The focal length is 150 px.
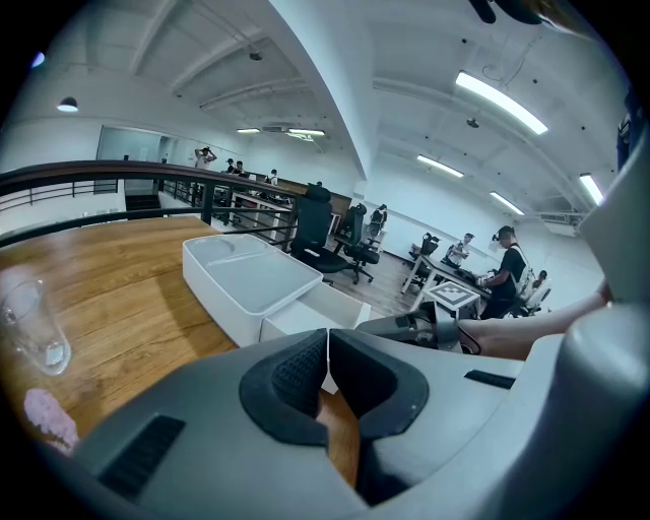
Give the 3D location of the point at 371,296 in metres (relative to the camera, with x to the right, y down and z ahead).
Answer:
(0.655, 0.541, 2.168)

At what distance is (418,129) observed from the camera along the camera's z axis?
263.6 centimetres

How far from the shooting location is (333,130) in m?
3.732

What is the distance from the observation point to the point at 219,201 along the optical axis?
2.681 metres

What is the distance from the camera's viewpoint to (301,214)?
153.1 cm

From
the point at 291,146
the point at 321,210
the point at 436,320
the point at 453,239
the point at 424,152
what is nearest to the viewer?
the point at 436,320

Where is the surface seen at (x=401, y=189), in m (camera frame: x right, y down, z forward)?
(2.375, -2.202, 4.343)

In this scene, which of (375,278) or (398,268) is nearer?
(375,278)

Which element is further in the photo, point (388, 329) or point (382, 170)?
point (382, 170)

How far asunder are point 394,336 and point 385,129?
15.663 feet

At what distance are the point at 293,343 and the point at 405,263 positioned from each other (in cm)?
524.8

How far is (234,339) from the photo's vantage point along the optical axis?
20.2 cm

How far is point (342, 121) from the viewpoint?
169.9 centimetres

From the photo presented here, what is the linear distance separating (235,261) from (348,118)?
2.567 meters

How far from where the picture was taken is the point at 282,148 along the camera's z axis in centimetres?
485.5

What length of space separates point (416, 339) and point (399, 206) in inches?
202.13

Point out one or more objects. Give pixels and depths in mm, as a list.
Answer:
- box [250,280]: 237 mm

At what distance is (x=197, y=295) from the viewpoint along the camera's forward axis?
0.789ft
